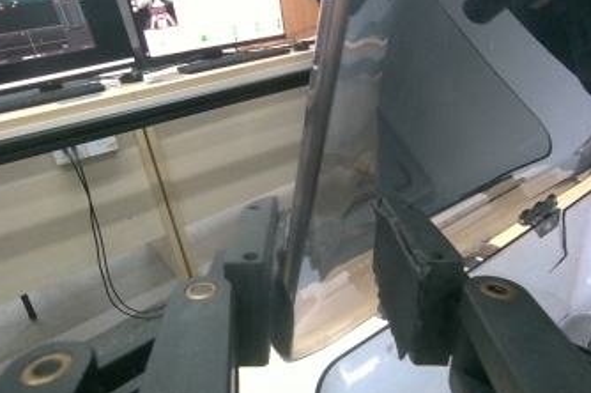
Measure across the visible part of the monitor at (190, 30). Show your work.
Actual size ≈ 62.0 cm
Opposite edges: (128, 30), (283, 30)
Apparent size = 283 − 128 = 155 px
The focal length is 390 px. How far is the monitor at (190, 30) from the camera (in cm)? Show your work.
Depth = focal length × actual size ÷ apparent size = 390 × 62.0 ÷ 155 = 156.0 cm
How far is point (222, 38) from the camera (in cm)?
151.7
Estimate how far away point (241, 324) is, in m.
0.08
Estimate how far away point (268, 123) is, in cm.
143.2
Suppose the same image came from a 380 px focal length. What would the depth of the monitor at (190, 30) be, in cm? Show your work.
Depth = focal length × actual size ÷ apparent size = 380 × 62.0 ÷ 155 = 152.0 cm
